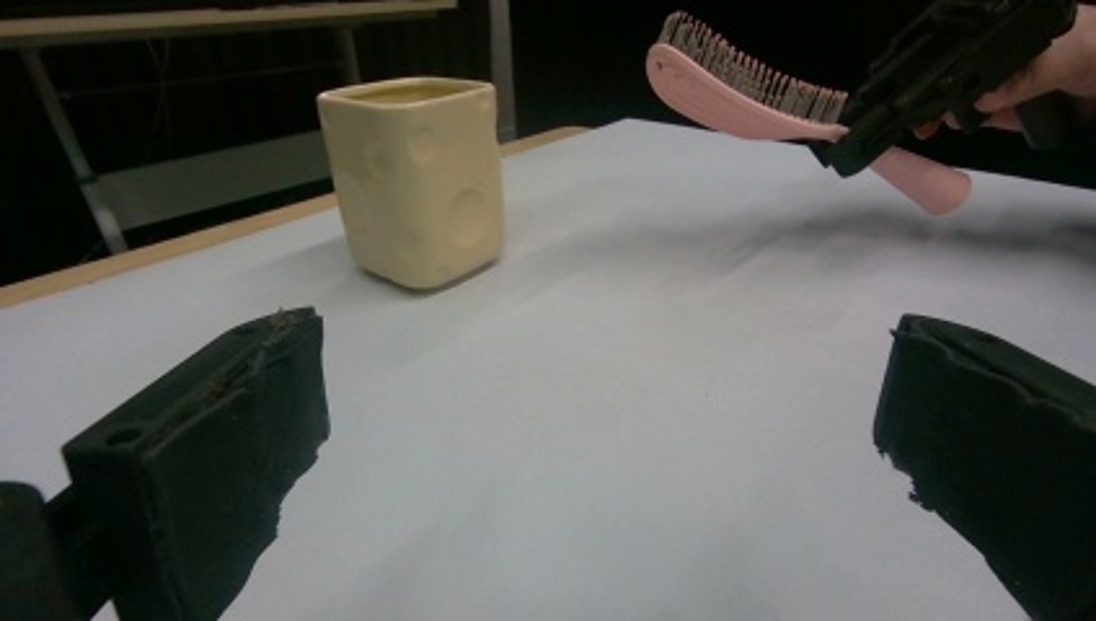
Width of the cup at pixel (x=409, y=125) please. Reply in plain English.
I'd estimate 9.6 cm.

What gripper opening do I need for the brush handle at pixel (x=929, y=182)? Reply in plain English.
Close to 2.4 cm.

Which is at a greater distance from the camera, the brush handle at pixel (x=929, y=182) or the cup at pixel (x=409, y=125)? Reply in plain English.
It's the brush handle.

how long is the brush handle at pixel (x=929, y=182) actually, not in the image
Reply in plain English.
Best guess, 5.9 cm.

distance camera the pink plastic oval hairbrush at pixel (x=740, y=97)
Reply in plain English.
I'd say 31.9 cm.

